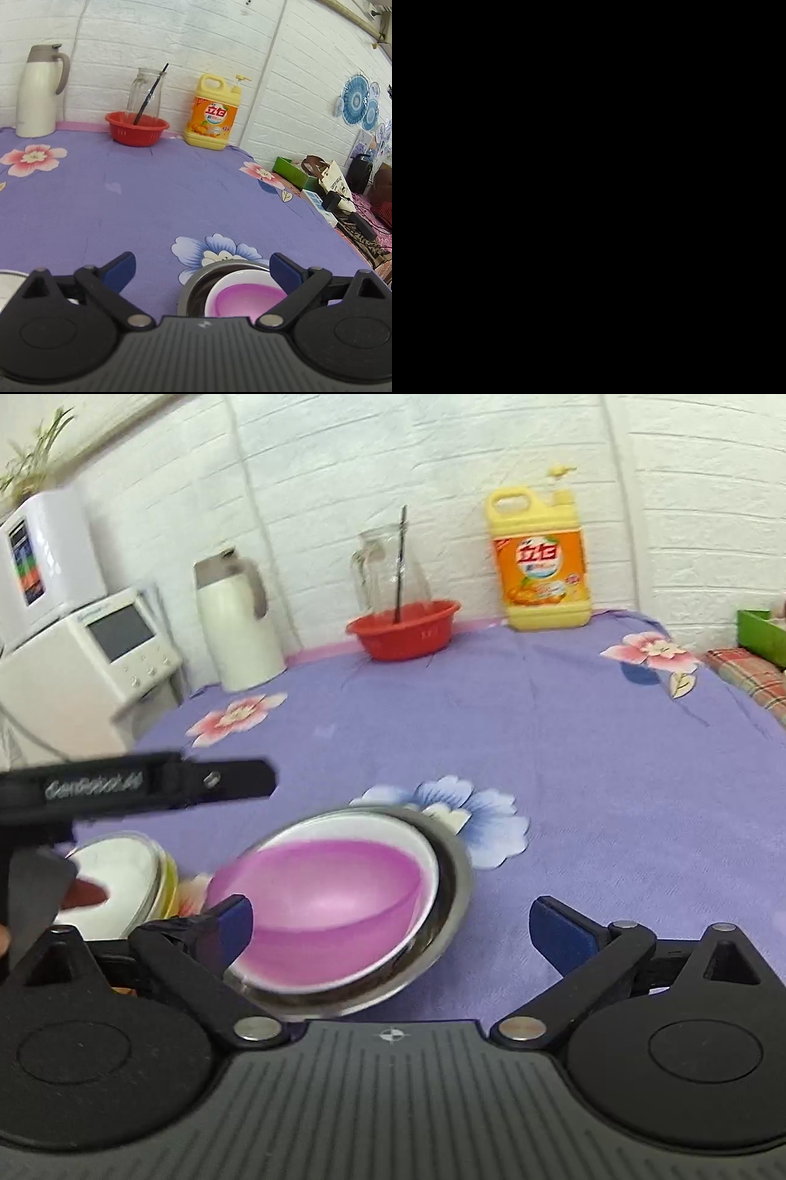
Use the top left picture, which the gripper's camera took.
**Question:** Compute the depth of the white thermos jug near [40, 93] in camera coordinates.
**Answer:** Estimated at 42.4 cm.

**Question:** At what distance from the camera does the surface at [131, 247] appear?
**Answer:** The camera is 26.0 cm from the surface at [131, 247].

**Question:** Along the viewing direction, how far away is the yellow detergent bottle near [215, 114]?
**Answer:** Around 64.4 cm.

**Question:** how far between the surface at [332, 229] and the yellow detergent bottle near [215, 114]
**Answer:** Around 45.4 cm, point to point.

**Question:** Determine whether the red basket near [136, 128] is located at a distance greater than 24 cm from the camera. True or false?
**Answer:** true

**Question:** Which would the camera see as farther away: the surface at [344, 196] or the surface at [364, 185]?
**Answer:** The surface at [364, 185] lies farther out.

**Question:** Could you estimate how far the surface at [332, 229] is from the camera?
**Answer:** 43.8 cm from the camera.

